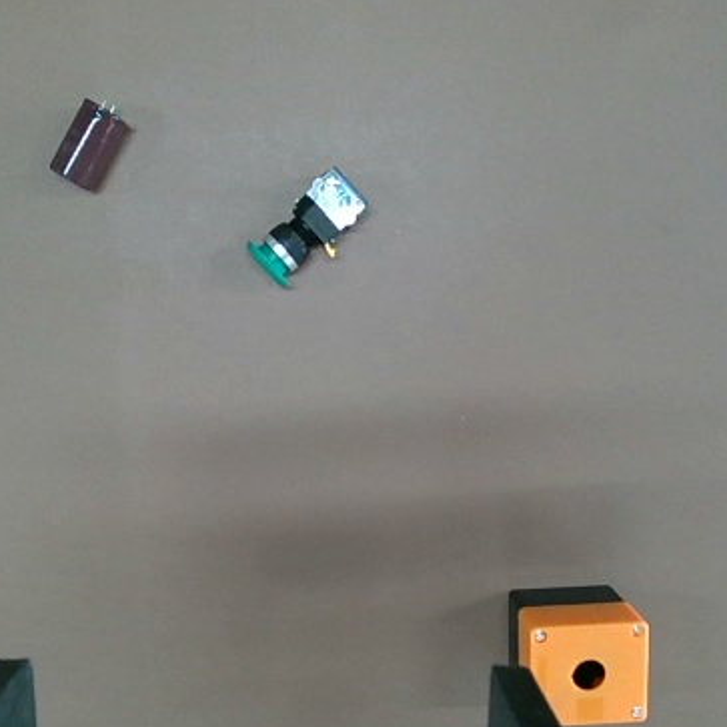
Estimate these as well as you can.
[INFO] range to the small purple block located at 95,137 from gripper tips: 17 in
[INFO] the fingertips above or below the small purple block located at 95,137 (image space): below
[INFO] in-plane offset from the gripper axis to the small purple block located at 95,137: left: 5 in / up: 7 in
